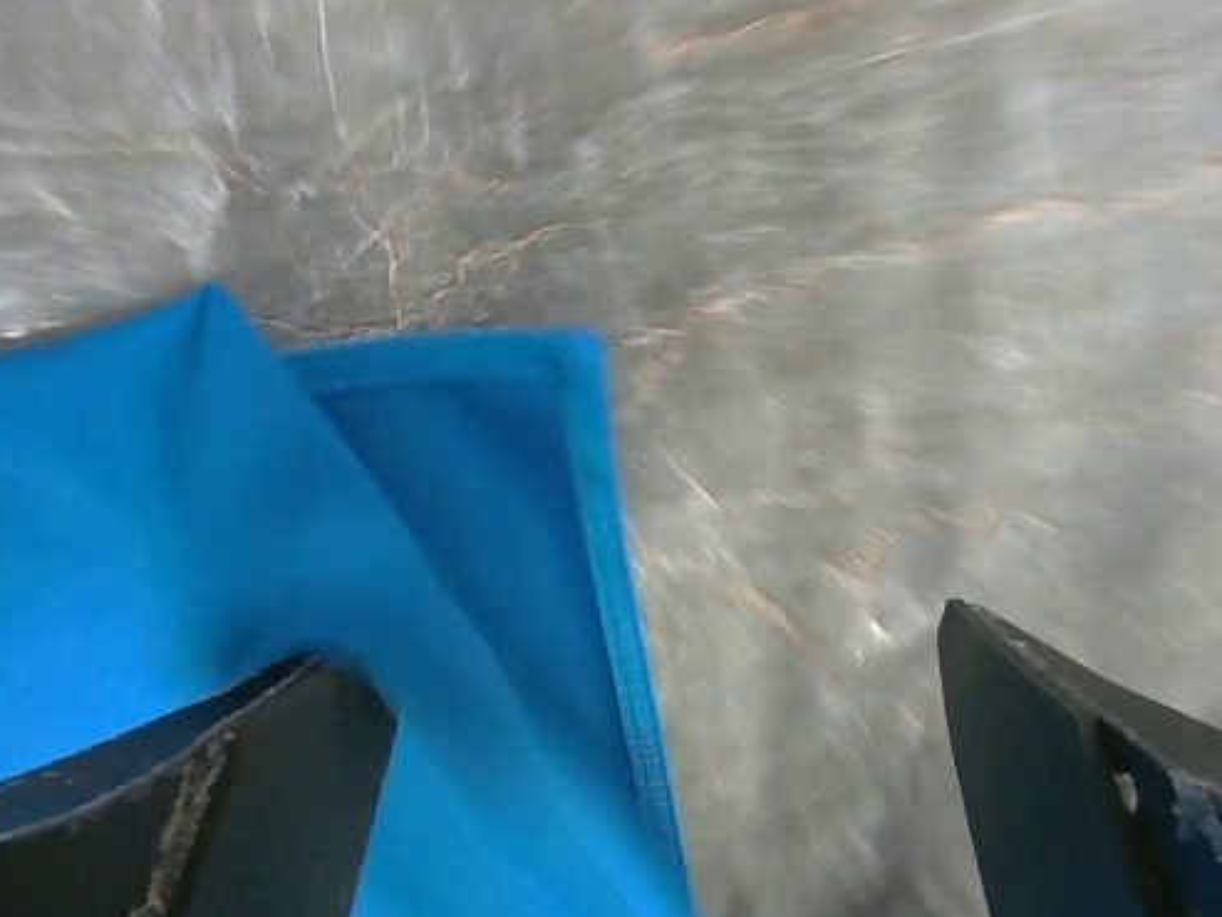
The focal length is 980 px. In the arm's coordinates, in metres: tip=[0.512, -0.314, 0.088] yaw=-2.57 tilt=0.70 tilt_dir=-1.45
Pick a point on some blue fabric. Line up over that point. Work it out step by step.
Blue fabric: pixel (130, 514)
Where the gripper would land: (591, 549)
Offset right in the picture ~ -0.081 m
Offset up in the picture ~ 0.013 m
Picture right, in the arm's axes = (cos(yaw), sin(yaw)) = (cos(-2.57), sin(-2.57)) = (-0.841, -0.541)
Picture up, in the arm's axes = (-sin(yaw), cos(yaw)) = (0.541, -0.841)
Move = offset right * picture right + offset up * picture up = -0.081 * (-0.841, -0.541) + 0.013 * (0.541, -0.841) = (0.075, 0.033) m
Target = tip + move = (0.512, -0.314) + (0.075, 0.033) = (0.587, -0.281) m
Length of the move = sqrt(0.075**2 + 0.033**2) = 0.082 m
Already lined up (within 0.02 m)? 0.082 >= 0.02, so no
